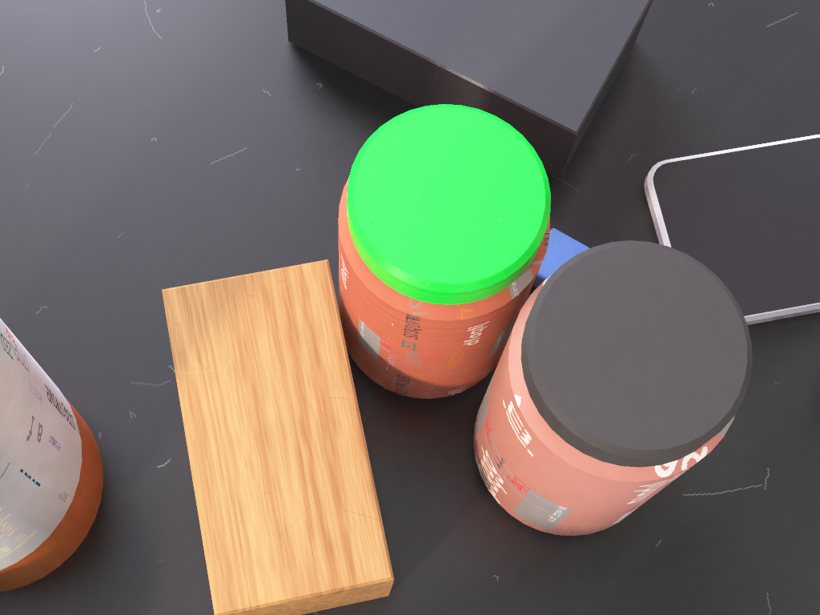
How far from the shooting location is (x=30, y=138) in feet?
1.639

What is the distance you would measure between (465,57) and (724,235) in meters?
0.121

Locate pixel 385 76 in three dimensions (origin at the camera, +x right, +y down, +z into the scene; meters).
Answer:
(-0.010, -0.091, 0.502)

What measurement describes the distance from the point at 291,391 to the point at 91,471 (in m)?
0.078

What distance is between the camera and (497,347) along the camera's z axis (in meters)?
0.437

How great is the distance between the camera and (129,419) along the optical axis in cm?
46.6

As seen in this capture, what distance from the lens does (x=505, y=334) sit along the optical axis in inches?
16.84

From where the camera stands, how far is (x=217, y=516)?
40.4 cm

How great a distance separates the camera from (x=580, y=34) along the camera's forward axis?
480 millimetres

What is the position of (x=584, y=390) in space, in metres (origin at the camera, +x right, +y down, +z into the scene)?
(0.047, 0.022, 0.343)

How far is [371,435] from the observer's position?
469 millimetres

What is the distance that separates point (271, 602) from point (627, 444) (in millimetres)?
129

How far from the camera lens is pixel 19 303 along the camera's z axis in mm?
478

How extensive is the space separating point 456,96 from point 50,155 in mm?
160

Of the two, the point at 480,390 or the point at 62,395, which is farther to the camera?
the point at 480,390

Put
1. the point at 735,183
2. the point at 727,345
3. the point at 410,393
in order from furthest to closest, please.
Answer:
the point at 735,183
the point at 410,393
the point at 727,345

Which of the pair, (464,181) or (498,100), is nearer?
(464,181)
